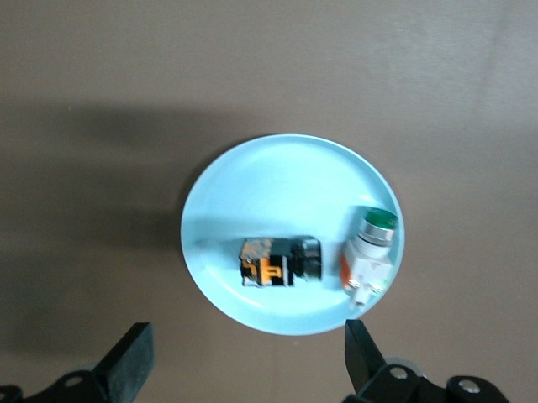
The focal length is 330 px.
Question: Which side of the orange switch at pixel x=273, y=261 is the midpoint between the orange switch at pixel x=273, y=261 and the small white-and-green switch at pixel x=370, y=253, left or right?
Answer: right

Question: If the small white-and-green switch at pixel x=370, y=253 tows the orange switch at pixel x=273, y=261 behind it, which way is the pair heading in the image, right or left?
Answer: right

